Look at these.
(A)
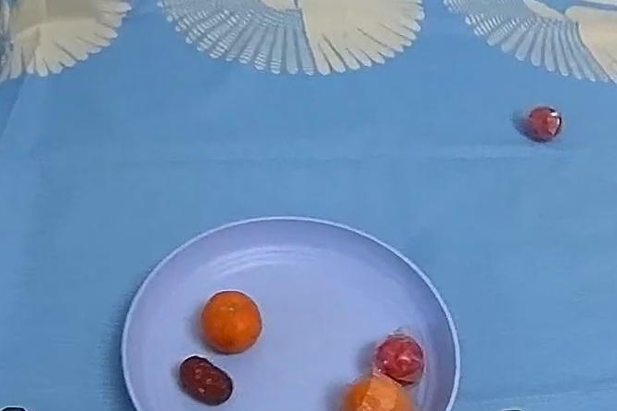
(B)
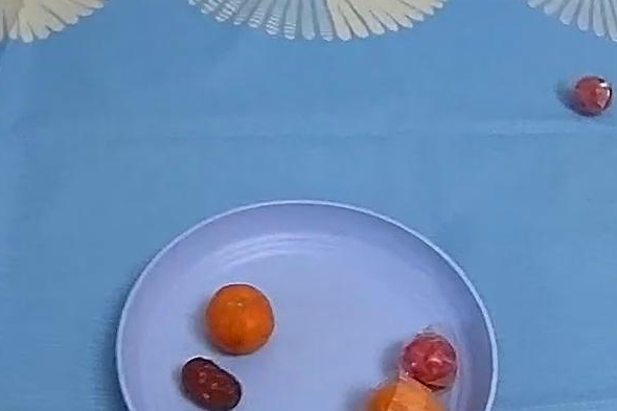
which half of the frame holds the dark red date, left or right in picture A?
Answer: left
